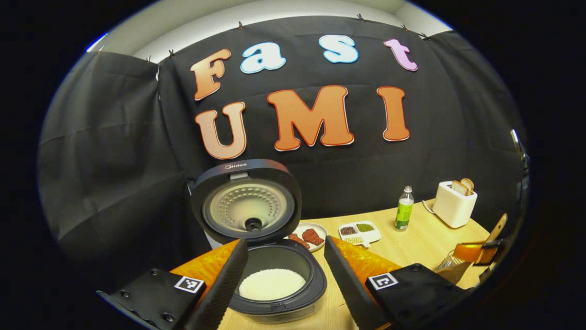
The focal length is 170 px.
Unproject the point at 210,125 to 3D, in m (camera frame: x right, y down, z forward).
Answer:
(-0.458, -0.257, 0.819)

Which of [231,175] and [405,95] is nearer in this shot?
[231,175]

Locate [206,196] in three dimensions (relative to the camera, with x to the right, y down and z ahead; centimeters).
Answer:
(-16.6, 6.8, 28.0)

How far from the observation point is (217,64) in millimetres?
712

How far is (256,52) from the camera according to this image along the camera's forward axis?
2.208 ft

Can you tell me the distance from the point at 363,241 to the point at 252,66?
103.0 cm

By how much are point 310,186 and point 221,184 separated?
1.875 feet

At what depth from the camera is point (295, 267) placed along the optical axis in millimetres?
363

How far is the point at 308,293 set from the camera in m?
0.198

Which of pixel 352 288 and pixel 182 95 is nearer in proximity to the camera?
pixel 352 288

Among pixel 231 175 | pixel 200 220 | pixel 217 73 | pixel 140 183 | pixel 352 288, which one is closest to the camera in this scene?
pixel 352 288

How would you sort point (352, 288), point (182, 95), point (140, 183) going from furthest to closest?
point (182, 95), point (140, 183), point (352, 288)

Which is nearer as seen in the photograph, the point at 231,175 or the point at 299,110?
the point at 231,175

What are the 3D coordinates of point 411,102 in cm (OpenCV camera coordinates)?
(60.0, -35.7, 61.1)

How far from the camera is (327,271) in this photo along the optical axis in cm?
40.7

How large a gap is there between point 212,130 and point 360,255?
92.9cm

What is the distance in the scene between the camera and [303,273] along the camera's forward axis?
1.102ft

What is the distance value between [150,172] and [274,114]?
75.0 cm

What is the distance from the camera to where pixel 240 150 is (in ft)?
2.690

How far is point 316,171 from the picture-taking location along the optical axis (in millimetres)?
773

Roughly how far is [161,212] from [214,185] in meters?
0.749

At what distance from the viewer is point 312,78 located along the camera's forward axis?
0.668 m

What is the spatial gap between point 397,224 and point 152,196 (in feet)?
3.836
